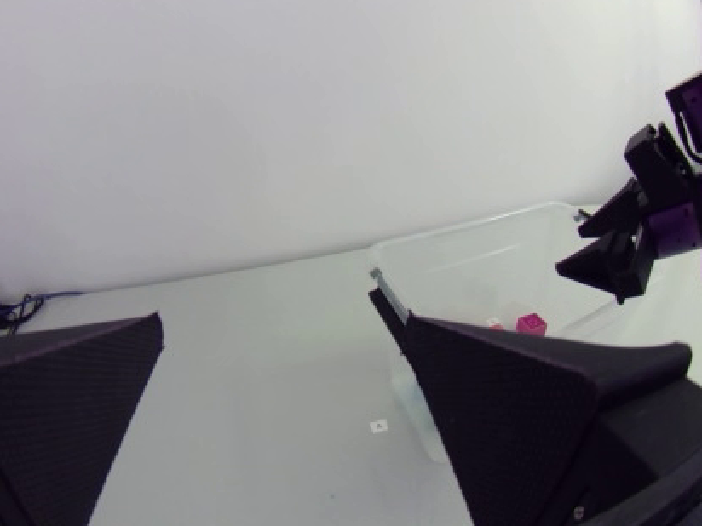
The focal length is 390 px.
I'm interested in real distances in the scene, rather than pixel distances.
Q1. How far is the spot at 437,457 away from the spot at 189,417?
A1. As the crow flies, the spot at 437,457 to the spot at 189,417 is 11.2 inches.

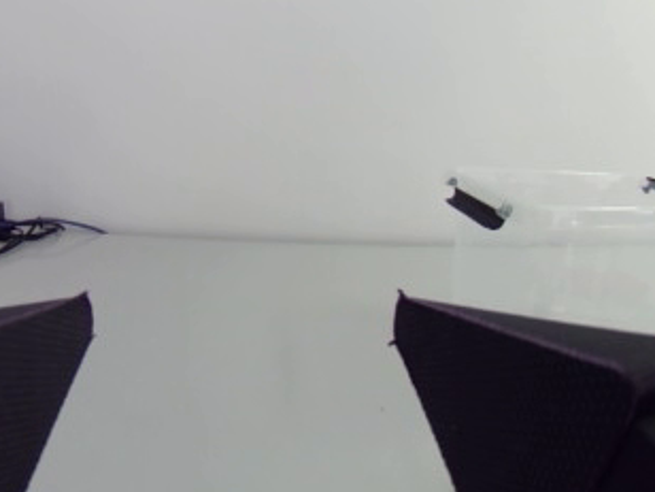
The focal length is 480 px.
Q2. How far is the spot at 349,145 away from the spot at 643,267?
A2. As the crow flies, the spot at 349,145 to the spot at 643,267 is 20.1 inches.

